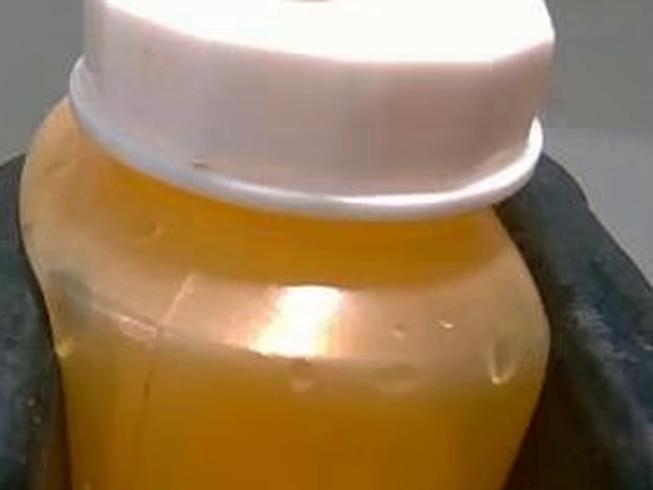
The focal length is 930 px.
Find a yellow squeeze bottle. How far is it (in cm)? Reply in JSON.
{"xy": [295, 306], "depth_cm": 5.8}
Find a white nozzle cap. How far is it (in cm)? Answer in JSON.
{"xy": [316, 61], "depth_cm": 5.5}
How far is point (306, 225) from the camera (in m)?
0.06
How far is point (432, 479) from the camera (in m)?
0.06
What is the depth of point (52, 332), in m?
0.06
